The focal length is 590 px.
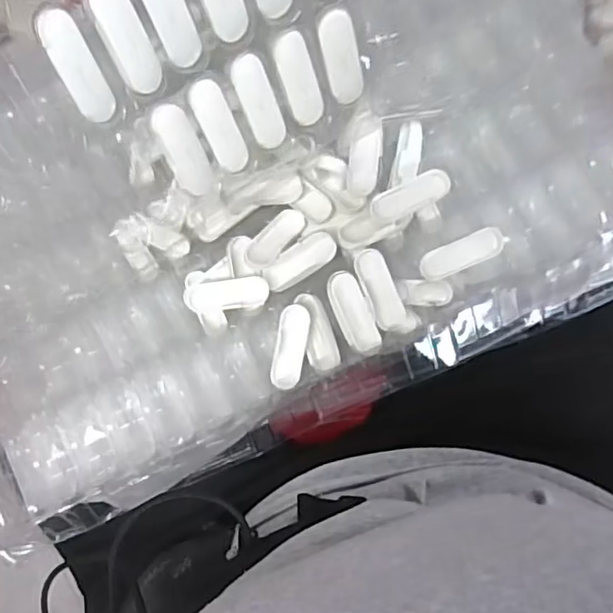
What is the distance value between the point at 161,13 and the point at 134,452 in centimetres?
30.9

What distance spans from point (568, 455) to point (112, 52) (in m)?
0.455

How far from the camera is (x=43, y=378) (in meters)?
0.476

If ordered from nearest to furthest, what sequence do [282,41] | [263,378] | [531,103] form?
[282,41]
[263,378]
[531,103]

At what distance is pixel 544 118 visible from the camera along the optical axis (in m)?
0.537

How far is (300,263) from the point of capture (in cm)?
48.6

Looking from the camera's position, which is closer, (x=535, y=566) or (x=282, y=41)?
(x=535, y=566)

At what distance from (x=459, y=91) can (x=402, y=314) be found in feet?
0.691

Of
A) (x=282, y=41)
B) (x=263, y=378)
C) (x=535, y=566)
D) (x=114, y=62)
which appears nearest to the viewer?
(x=535, y=566)

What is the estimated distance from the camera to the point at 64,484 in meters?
0.445

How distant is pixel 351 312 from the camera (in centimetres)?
48.0

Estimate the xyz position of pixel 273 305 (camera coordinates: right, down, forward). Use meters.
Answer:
(-0.031, 0.002, 0.493)

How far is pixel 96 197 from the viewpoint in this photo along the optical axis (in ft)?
1.764

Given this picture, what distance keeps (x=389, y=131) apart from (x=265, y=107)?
138 mm

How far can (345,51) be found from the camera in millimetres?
420

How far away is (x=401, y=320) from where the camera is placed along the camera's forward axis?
48.0 centimetres

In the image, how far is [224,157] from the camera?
0.425 m

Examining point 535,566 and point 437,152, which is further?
point 437,152

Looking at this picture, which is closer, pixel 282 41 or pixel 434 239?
pixel 282 41

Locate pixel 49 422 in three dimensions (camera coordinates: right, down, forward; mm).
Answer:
(-214, 96, 460)

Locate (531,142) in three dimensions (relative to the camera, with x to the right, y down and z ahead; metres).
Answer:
(0.178, -0.129, 0.536)

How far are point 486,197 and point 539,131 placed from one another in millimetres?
66

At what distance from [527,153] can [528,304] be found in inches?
5.37
